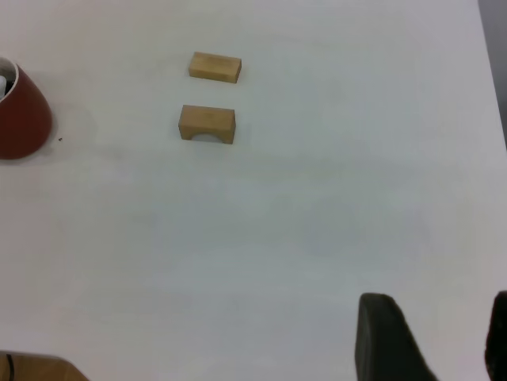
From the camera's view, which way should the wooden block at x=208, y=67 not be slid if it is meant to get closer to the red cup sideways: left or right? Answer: right
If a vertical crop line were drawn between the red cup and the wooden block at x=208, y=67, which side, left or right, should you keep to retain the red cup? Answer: left
